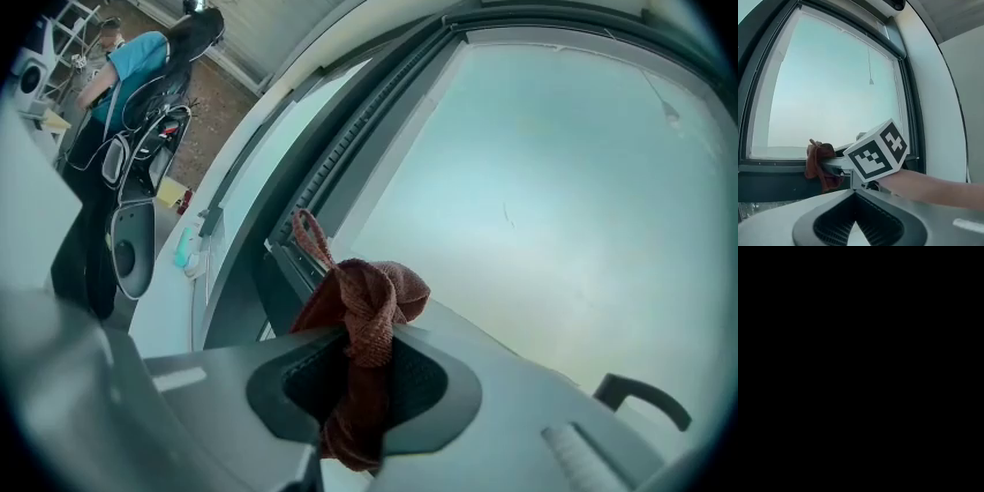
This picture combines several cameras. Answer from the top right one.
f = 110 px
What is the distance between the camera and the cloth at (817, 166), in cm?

23.9 centimetres.

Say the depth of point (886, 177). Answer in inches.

5.9 inches.

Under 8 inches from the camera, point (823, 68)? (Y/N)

N.

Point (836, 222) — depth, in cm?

6.4 centimetres.

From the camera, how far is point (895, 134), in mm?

160 millimetres.

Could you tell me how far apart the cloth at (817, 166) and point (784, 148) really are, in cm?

14.0 centimetres.

